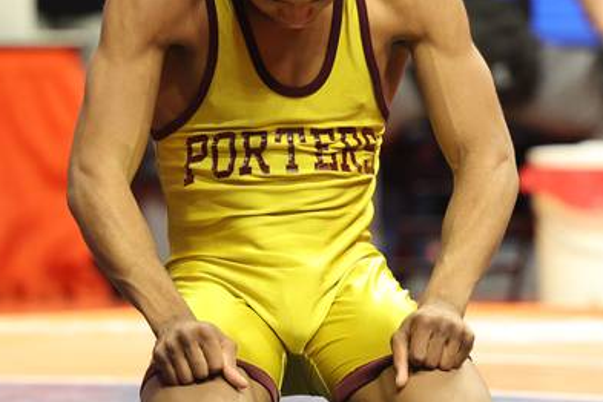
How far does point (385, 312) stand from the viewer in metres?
7.09

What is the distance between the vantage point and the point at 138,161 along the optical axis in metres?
7.09

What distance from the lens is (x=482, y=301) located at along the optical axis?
14.9 m

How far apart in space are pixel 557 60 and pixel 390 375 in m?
8.05

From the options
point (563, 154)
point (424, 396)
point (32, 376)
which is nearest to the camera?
point (424, 396)

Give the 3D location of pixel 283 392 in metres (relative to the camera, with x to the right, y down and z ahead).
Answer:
(-0.03, 0.30, 7.33)

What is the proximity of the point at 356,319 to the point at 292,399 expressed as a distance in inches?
104

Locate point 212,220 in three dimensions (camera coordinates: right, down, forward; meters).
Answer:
(-0.14, 0.03, 7.27)

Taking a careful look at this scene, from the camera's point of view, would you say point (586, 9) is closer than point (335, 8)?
No

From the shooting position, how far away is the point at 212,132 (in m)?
7.21

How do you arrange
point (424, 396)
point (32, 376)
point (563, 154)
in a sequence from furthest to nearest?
point (563, 154)
point (32, 376)
point (424, 396)

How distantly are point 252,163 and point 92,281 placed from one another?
24.7 ft

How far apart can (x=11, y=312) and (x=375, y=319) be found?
22.8 ft

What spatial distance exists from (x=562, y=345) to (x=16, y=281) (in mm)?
2998

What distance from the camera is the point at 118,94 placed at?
6991mm

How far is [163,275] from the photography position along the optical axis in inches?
270

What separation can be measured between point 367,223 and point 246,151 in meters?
0.33

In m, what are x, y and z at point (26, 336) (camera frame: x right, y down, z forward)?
(-0.73, 0.36, 12.46)

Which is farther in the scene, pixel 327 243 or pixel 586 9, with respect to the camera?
pixel 586 9

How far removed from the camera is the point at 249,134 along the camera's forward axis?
719 centimetres

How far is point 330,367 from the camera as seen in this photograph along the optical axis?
23.4ft

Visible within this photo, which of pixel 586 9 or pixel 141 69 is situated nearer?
pixel 141 69

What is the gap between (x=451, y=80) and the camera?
23.7ft
